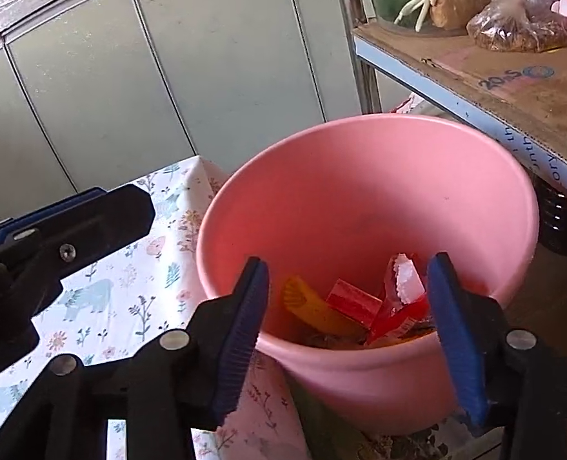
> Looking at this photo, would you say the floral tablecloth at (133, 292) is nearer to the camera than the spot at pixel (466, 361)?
No.
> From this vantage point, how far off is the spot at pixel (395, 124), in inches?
12.2 inches.
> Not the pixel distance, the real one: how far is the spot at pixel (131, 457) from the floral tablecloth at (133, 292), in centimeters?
26.8 centimeters.
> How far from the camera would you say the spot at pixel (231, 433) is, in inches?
7.8 inches.
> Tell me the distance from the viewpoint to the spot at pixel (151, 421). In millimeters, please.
65 millimeters.
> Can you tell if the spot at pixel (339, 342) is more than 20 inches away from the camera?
No.
